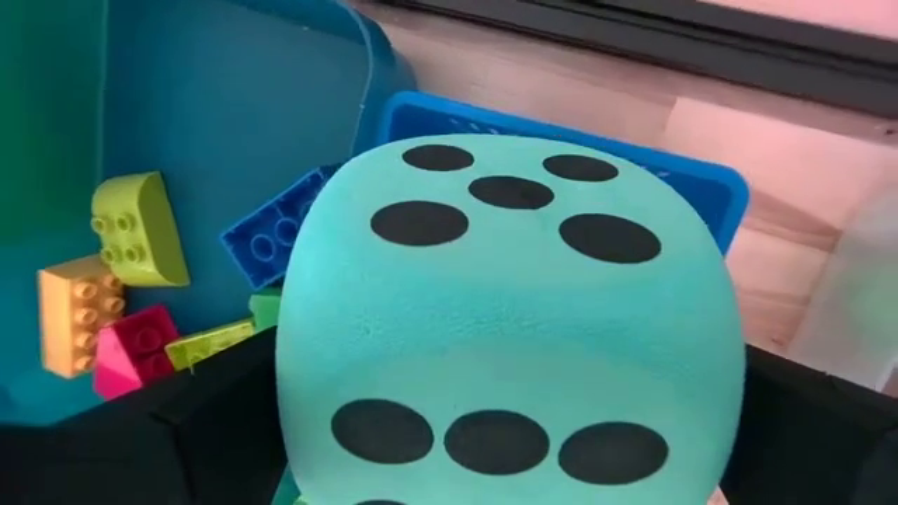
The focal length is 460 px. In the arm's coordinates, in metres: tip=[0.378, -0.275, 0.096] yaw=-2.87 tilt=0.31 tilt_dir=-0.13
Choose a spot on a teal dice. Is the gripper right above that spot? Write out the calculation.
Teal dice: pixel (512, 348)
Going straight down, the gripper lands at: (493, 331)
Offset right in the image ≈ 0.010 m
Offset up in the image ≈ 0.014 m, after correcting for the viewing angle (in raw pixels, the point is below the landing spot)
Image right, in the arm's axes = (cos(yaw), sin(yaw)) = (cos(-2.87), sin(-2.87)) = (-0.963, -0.268)
Image up, in the arm's axes = (-sin(yaw), cos(yaw)) = (0.268, -0.963)
Move = offset right · image right + offset up · image up = 0.010 · (-0.963, -0.268) + 0.014 · (0.268, -0.963) = (-0.006, -0.016) m
Goal = tip + move = (0.378, -0.275) + (-0.006, -0.016) = (0.372, -0.291) m
Length of the move = √((-0.006)² + (-0.016)²) = 0.017 m
Lined up (within 0.02 m)? 0.017 < 0.02, so yes
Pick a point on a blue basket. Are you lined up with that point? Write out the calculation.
Blue basket: pixel (423, 114)
Going straight down, the gripper lands at: (493, 331)
Offset right in the image ≈ -0.033 m
Offset up in the image ≈ 0.053 m
Image right, in the arm's axes = (cos(yaw), sin(yaw)) = (cos(-2.87), sin(-2.87)) = (-0.963, -0.268)
Image up, in the arm's axes = (-sin(yaw), cos(yaw)) = (0.268, -0.963)
Move = offset right · image right + offset up · image up = -0.033 · (-0.963, -0.268) + 0.053 · (0.268, -0.963) = (0.046, -0.042) m
Goal = tip + move = (0.378, -0.275) + (0.046, -0.042) = (0.424, -0.317) m
Length of the move = √(0.046² + (-0.042)²) = 0.062 m
Lined up (within 0.02 m)? 0.062 ≥ 0.02, so no
